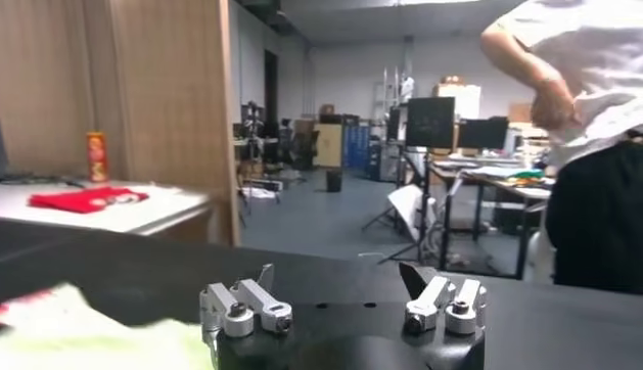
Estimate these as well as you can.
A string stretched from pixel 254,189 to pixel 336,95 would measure 13.8 feet.
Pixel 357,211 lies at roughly 14.1 feet from the camera.
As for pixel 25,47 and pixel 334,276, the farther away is pixel 25,47.
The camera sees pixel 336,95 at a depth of 27.3 feet.
